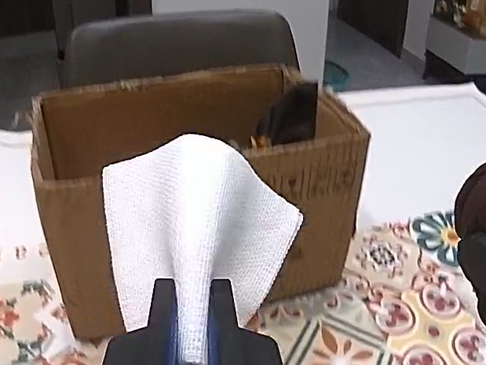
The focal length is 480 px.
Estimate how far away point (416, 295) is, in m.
0.388
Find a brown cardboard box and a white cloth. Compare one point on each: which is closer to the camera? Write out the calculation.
Brown cardboard box: at (89, 127), depth ≈ 41.7 cm
White cloth: at (189, 212), depth ≈ 13.7 cm
Depths: 13.7 < 41.7
Answer: white cloth
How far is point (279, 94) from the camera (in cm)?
44.6
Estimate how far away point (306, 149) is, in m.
0.310
